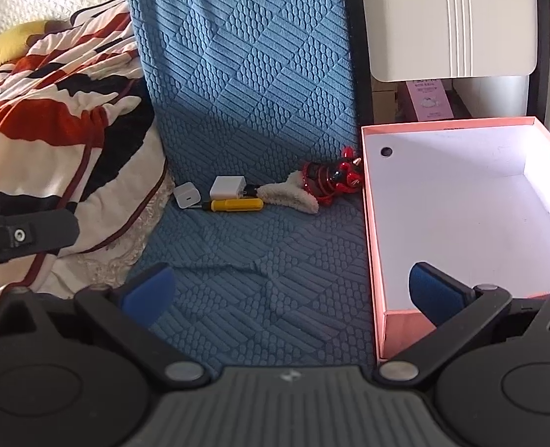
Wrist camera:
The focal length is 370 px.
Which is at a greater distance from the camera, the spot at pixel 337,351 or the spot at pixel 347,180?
spot at pixel 347,180
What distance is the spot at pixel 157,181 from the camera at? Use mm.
637
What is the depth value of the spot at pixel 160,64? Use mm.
538
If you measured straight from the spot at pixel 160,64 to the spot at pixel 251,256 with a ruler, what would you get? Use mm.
344
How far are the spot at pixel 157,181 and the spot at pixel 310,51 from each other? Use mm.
351
